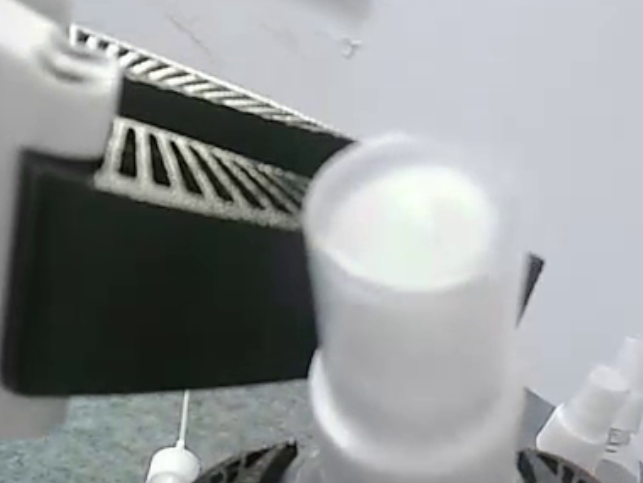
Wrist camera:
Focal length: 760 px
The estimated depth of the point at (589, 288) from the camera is 52 centimetres.
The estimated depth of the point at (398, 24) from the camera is 63 centimetres.
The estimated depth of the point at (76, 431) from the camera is 41 centimetres.
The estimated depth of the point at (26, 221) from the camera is 8 centimetres.
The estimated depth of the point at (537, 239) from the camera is 55 centimetres.
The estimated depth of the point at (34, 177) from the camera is 7 centimetres.
